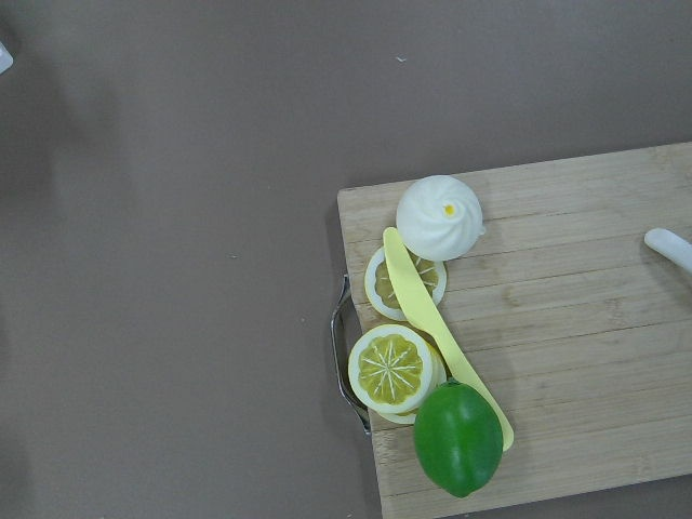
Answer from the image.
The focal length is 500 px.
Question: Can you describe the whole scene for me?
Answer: A light wooden board with a metal handle lies on a plain grey-brown surface, seen from above. Near its left end are a white swirled bun, some lemon slices, a yellow knife and a shiny green fruit that looks like a lime. A white rod-like object pokes in over the board from the right edge, and a bit of something white shows in the top left corner.

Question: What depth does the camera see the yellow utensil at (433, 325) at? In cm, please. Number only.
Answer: 35.1

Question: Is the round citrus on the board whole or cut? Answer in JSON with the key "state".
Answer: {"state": "cut"}

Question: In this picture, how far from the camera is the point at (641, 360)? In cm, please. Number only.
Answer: 36.2

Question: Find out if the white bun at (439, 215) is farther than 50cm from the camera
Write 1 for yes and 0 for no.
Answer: 0

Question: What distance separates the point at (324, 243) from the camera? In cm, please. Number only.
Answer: 37.8

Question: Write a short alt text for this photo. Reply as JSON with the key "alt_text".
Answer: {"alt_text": "Wooden board on a grey-brown surface with lemon slices, a green fruit, a white bun and a yellow knife"}

